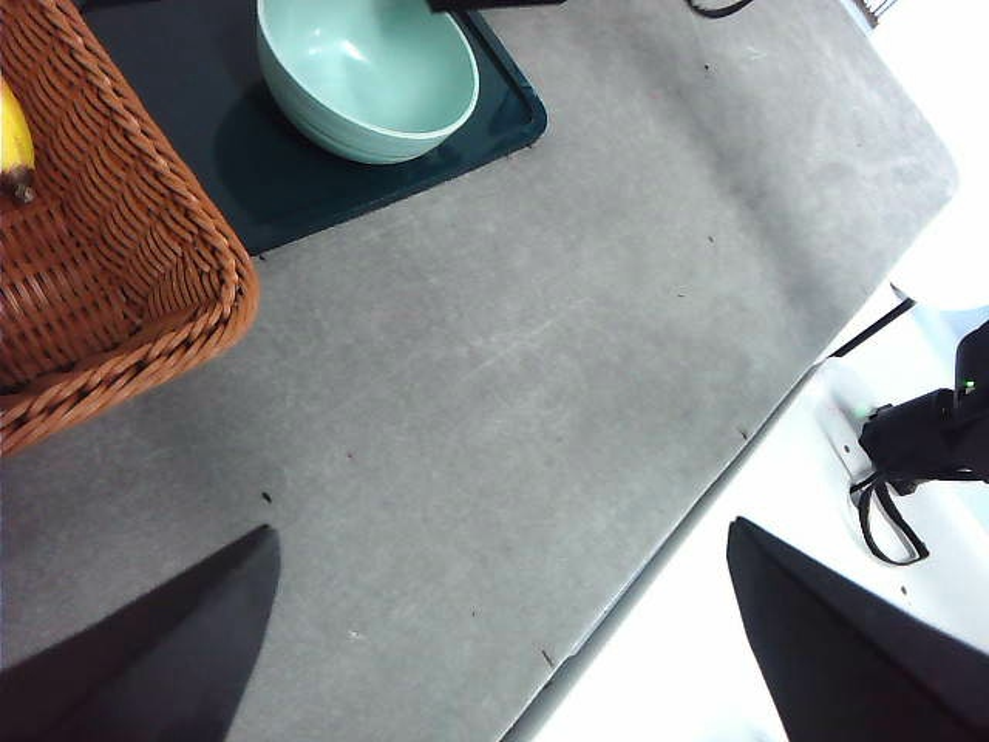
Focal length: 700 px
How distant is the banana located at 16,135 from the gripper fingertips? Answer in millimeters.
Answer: about 270 millimeters
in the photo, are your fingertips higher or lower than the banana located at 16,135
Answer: lower
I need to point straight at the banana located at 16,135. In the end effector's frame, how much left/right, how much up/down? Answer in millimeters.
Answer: 191 millimeters to the left, 62 millimeters up
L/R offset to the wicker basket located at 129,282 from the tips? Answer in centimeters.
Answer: 16.3 centimeters to the left
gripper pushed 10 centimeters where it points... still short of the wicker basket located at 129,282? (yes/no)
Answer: yes
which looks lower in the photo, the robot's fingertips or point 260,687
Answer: point 260,687
